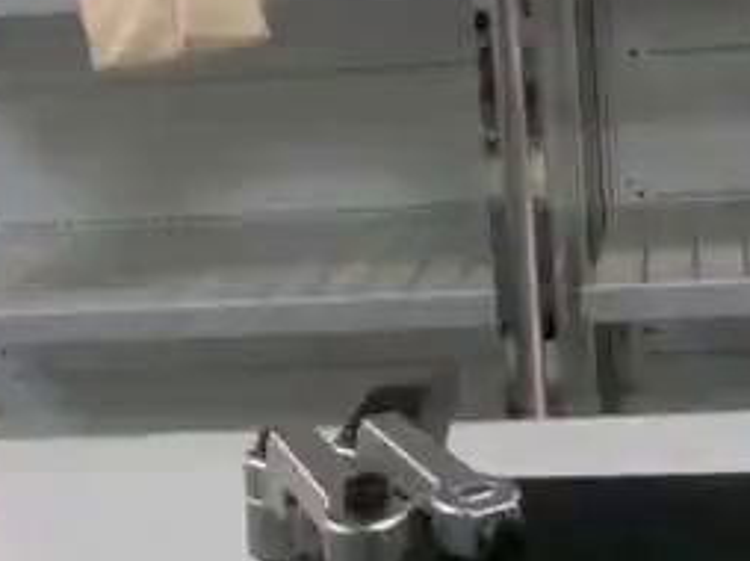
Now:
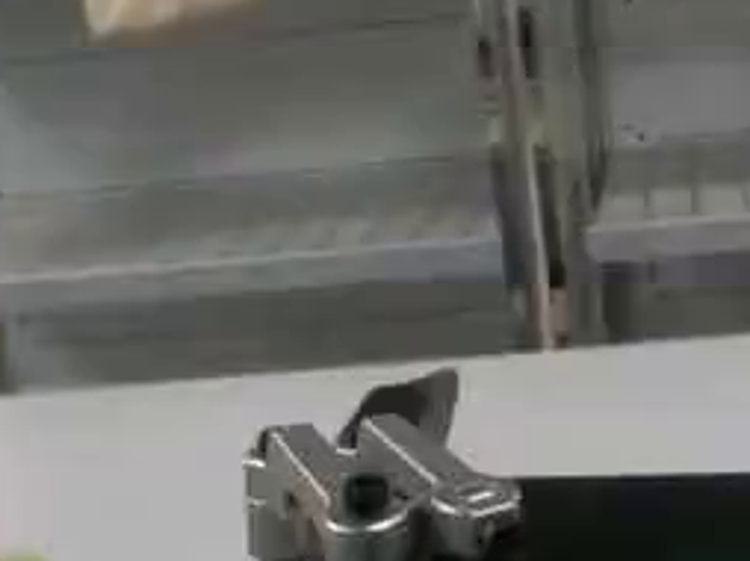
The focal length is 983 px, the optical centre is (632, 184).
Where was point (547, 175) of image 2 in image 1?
[545, 225]
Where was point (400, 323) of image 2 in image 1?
[388, 372]
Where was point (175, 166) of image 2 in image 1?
[169, 203]
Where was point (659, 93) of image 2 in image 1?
[662, 150]
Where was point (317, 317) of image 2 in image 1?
[304, 363]
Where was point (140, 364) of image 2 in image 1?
[120, 403]
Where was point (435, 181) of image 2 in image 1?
[431, 230]
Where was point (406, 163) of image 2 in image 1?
[403, 210]
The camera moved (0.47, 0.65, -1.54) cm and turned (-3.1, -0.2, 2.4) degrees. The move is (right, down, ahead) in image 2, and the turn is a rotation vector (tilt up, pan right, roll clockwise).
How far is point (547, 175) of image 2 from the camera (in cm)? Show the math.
Match in image 1: (545, 225)
Lens distortion: small
Without the rotation = (545, 225) rotated by (3.1, 0.2, -2.4) degrees = (549, 175)
Parallax in x = 549 - 547 = 2 px, too small to triangulate
Estimated depth ≈ 95.8 cm
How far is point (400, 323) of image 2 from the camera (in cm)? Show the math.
Match in image 1: (388, 372)
Lens distortion: small
Without the rotation = (388, 372) rotated by (3.1, 0.2, -2.4) degrees = (401, 327)
Parallax in y = 327 - 323 = 4 px, too small to triangulate
Estimated depth ≈ 145.7 cm
